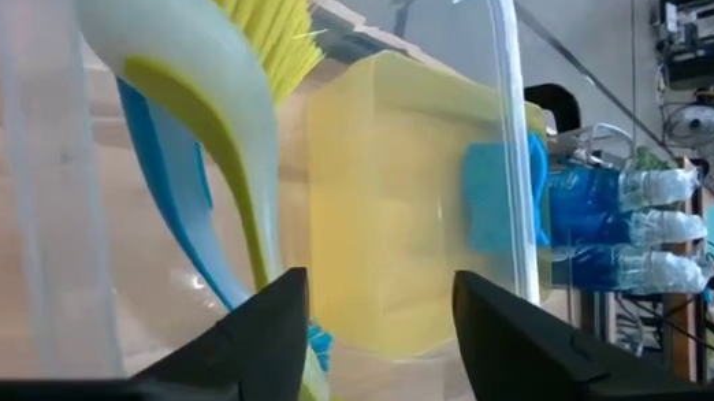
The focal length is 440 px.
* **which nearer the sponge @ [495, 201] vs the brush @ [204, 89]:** brush
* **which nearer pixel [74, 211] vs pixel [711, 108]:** pixel [74, 211]
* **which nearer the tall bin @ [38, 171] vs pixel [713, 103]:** tall bin @ [38, 171]
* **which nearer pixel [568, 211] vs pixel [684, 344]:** pixel [568, 211]
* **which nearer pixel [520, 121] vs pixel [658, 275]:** pixel [520, 121]
